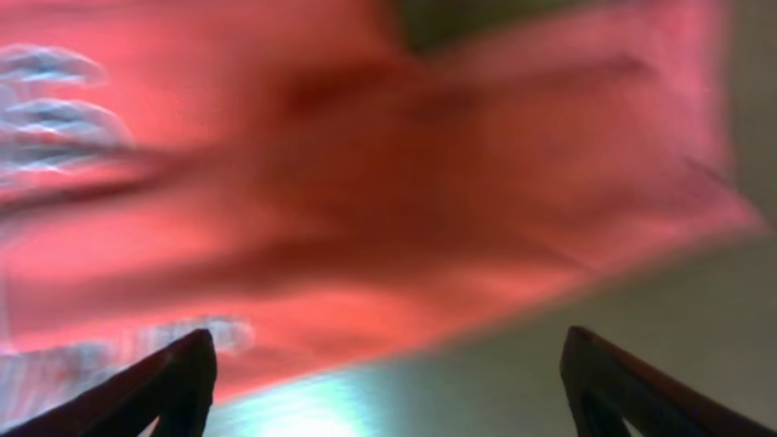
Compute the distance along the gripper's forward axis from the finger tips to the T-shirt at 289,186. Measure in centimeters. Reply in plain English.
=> To be level with the T-shirt at 289,186, the gripper must still advance 9.0 cm.
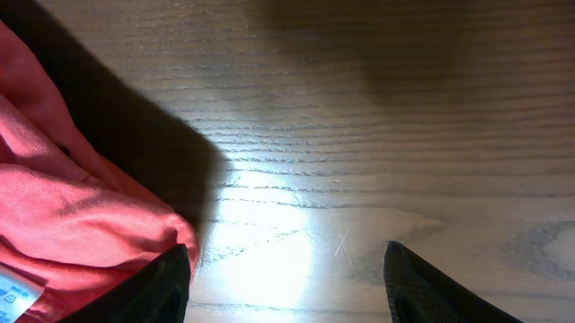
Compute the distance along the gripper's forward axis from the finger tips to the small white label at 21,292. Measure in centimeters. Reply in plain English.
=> To be level with the small white label at 21,292, the gripper must still advance 3.0 cm.
